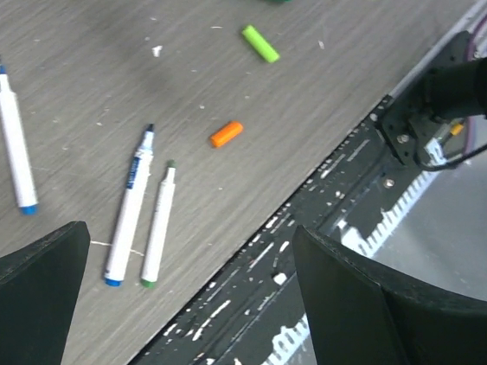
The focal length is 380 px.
Tell me how much farther the gripper must advance to line up with the blue pen at 129,206. [cm]

11 centimeters.

Give the lateral move that would center the gripper on the blue pen at 129,206. [cm]

Left by 5 centimeters.

What depth does the camera see the orange cap at 227,134 at? [cm]

34 centimeters.

What lateral offset separates the orange cap at 227,134 from the gripper's fingertips? [cm]

Right by 3 centimeters.

